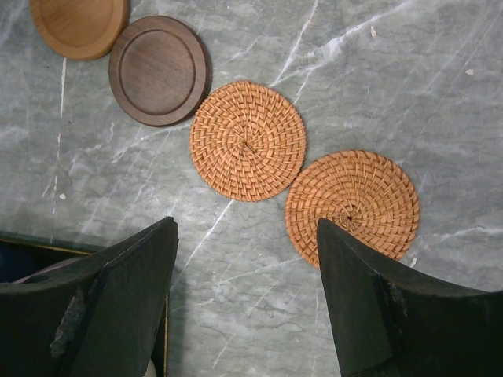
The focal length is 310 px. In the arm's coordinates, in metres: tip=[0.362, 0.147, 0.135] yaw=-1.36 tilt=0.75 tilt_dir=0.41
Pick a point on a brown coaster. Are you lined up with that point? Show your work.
Brown coaster: at (357, 188)
Where the gripper would land, going straight down: (276, 190)
Gap right in the picture ≈ 0.065 m
Gap up in the picture ≈ 0.003 m
Picture right, in the arm's axes = (cos(yaw), sin(yaw)) = (cos(-1.36), sin(-1.36)) = (0.209, -0.978)
Picture up, in the arm's axes = (-sin(yaw), cos(yaw)) = (0.978, 0.209)
Move = gap right * picture right + gap up * picture up = 0.065 * (0.209, -0.978) + 0.003 * (0.978, 0.209) = (0.017, -0.063) m
New position = tip + move = (0.362, 0.147) + (0.017, -0.063) = (0.379, 0.084) m
Distance to move = sqrt(0.017^2 + (-0.063)^2) = 0.065 m
Lined up (within 0.02 m)? 0.065 >= 0.02, so no
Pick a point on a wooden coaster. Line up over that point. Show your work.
Wooden coaster: at (159, 71)
Where the gripper would land, going straight down: (276, 190)
Gap right in the picture ≈ -0.098 m
Gap up in the picture ≈ 0.100 m
Picture right, in the arm's axes = (cos(yaw), sin(yaw)) = (cos(-1.36), sin(-1.36)) = (0.209, -0.978)
Picture up, in the arm's axes = (-sin(yaw), cos(yaw)) = (0.978, 0.209)
Move = gap right * picture right + gap up * picture up = -0.098 * (0.209, -0.978) + 0.100 * (0.978, 0.209) = (0.077, 0.117) m
New position = tip + move = (0.362, 0.147) + (0.077, 0.117) = (0.439, 0.264) m
Distance to move = sqrt(0.077^2 + 0.117^2) = 0.140 m
Lined up already (within 0.02 m)? 0.140 >= 0.02, so no
